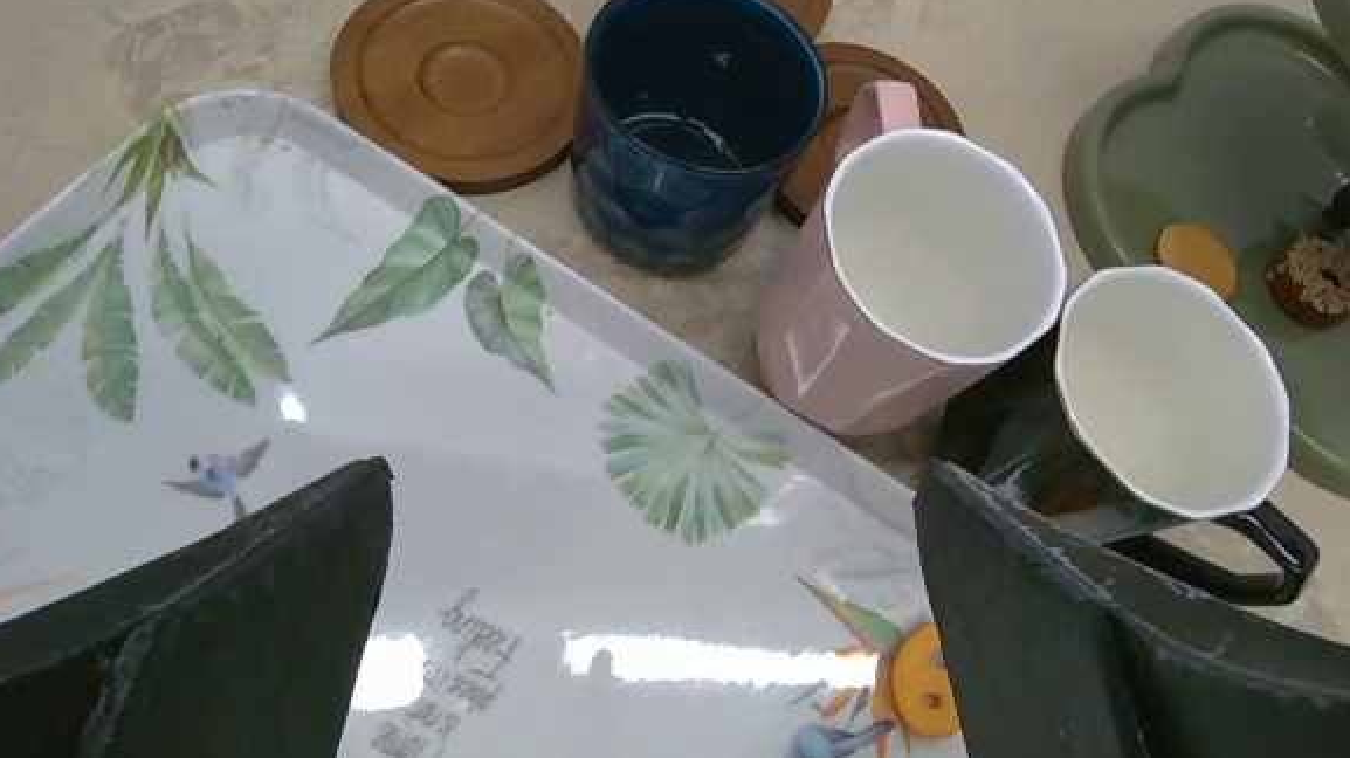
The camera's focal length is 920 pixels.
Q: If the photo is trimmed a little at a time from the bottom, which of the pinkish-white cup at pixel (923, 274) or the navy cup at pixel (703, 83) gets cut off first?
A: the pinkish-white cup
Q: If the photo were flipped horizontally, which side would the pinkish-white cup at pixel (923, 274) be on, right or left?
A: left
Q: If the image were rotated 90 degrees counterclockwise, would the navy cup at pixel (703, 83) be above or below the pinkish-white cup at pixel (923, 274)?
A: below
